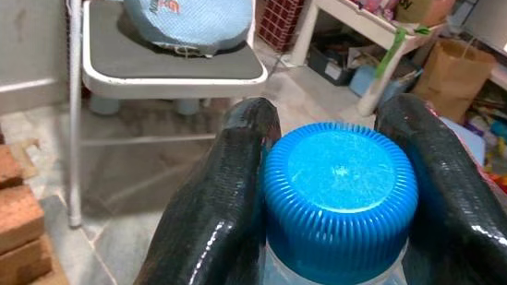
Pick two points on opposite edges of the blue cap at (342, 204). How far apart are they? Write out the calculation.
Physical size ≈ 2.7 cm
Opposite edges: (266, 204), (416, 204)
Size in the image = 416 − 266 = 150 px
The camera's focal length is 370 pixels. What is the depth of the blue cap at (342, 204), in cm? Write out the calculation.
Depth = focal length × physical size / size in the image = 370 × 2.7 / 150 = 6.7 cm
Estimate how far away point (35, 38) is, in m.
1.010
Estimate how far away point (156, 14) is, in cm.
80.2
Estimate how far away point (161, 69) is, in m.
0.788
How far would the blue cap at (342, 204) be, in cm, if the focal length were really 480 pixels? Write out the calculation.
Depth = focal length × physical size / size in the image = 480 × 2.7 / 150 = 8.6 cm
